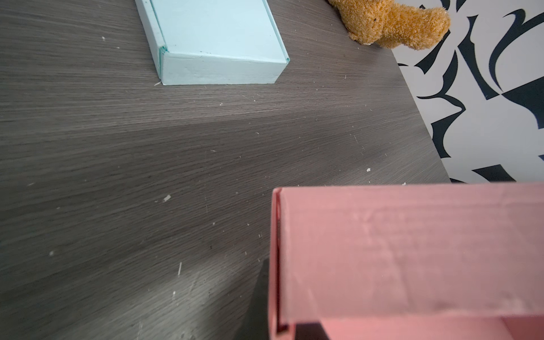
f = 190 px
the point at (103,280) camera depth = 13.6 centimeters
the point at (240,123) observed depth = 23.4 centimeters
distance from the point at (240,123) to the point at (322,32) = 30.7 centimeters
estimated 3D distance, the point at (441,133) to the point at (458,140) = 4.6 centimeters
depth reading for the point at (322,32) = 40.5 centimeters
